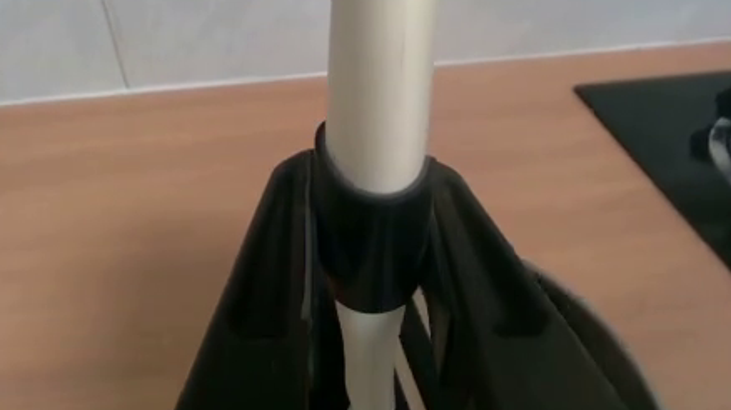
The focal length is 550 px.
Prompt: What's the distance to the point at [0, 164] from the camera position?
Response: Roughly 19.3 inches from the viewpoint.

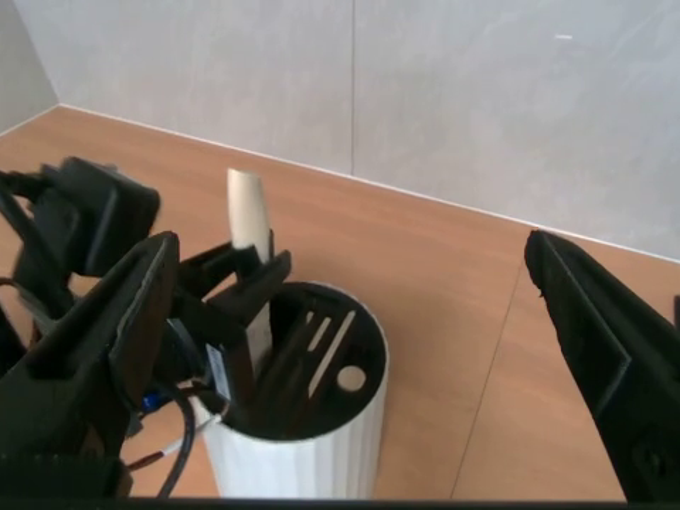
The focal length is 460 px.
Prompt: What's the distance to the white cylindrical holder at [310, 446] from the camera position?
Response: Roughly 11.8 inches from the viewpoint.

